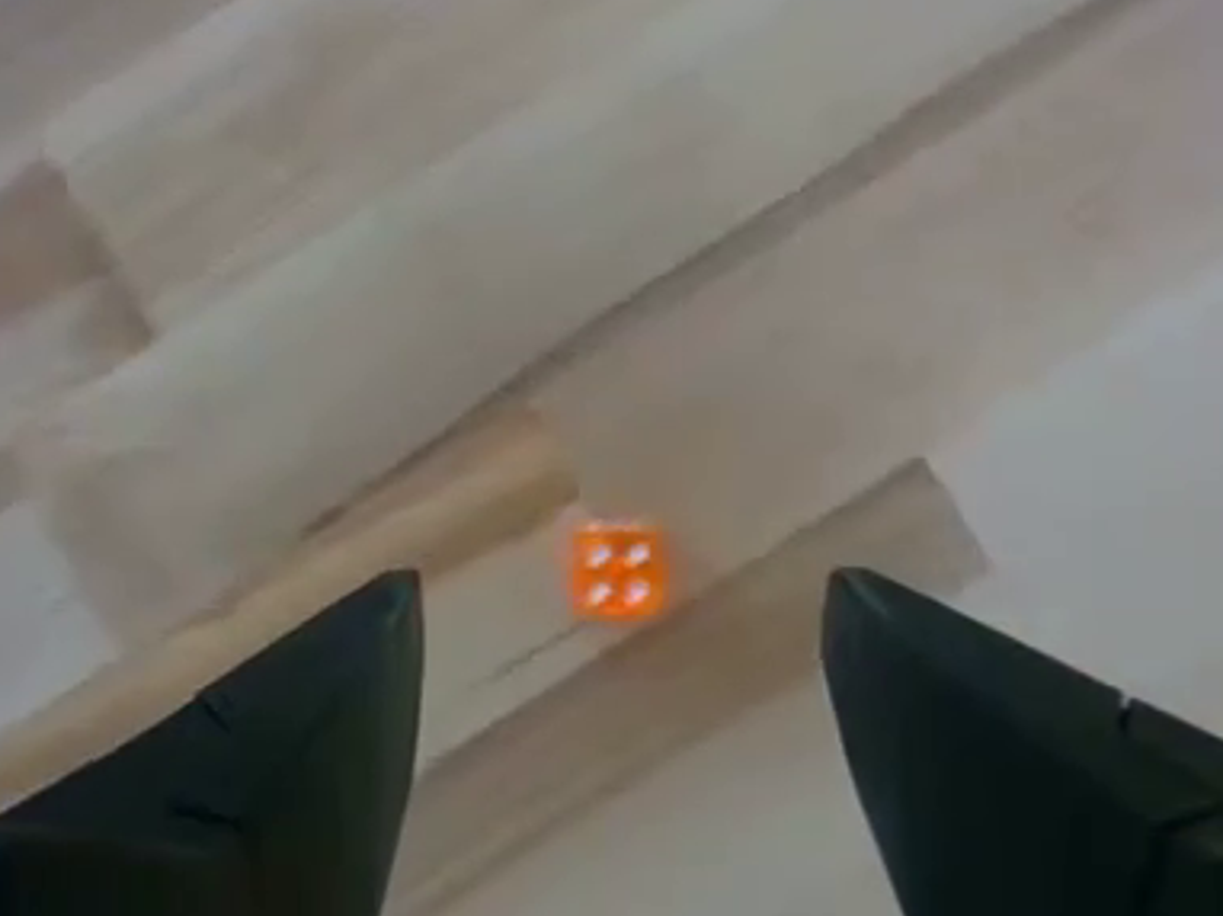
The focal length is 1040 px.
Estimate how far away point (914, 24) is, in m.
0.179
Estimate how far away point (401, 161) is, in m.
0.182
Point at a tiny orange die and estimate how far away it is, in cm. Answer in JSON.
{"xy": [619, 574], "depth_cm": 16.6}
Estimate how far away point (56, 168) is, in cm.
18.4
